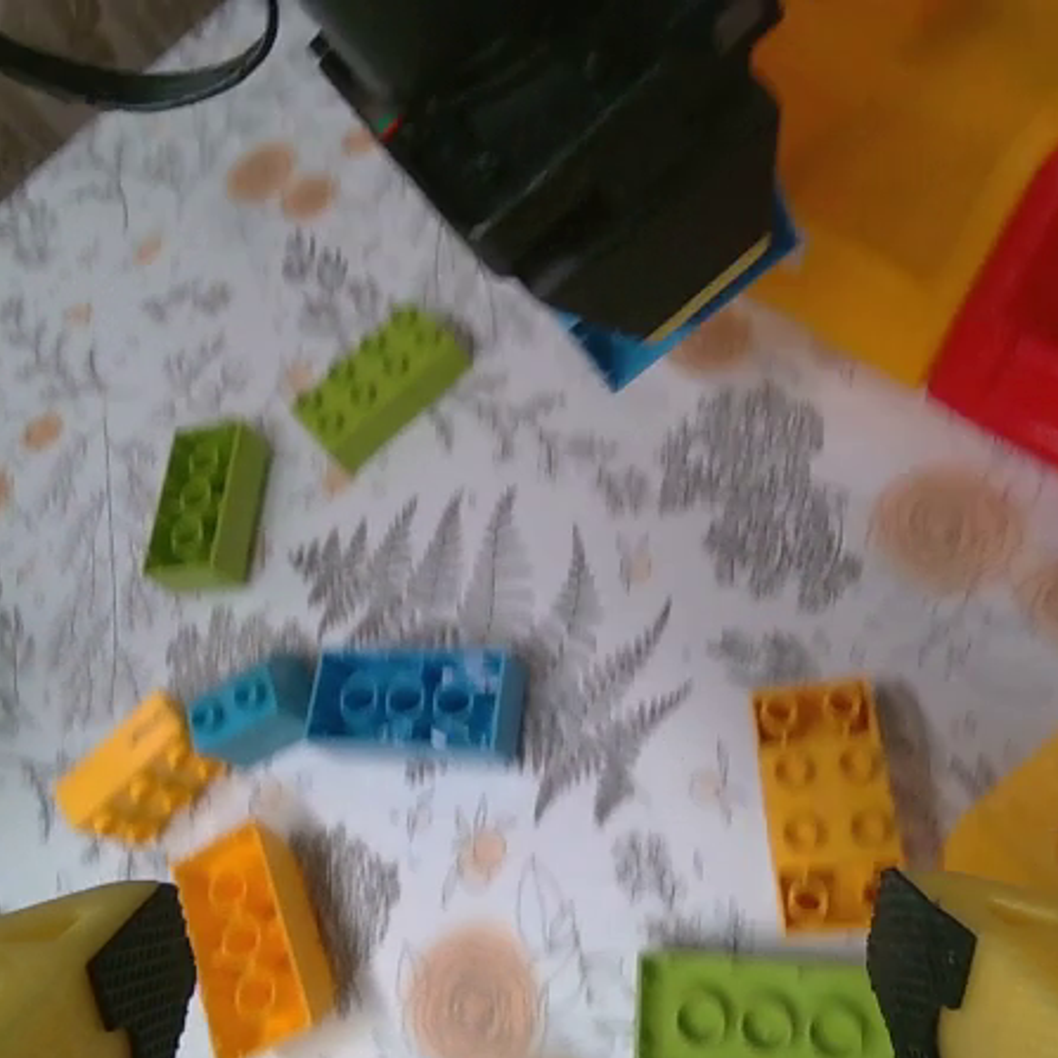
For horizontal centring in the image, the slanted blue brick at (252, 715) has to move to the right.
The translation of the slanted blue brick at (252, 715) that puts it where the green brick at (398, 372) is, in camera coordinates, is 1.6 inches right, 4.6 inches up and 1.9 inches forward.
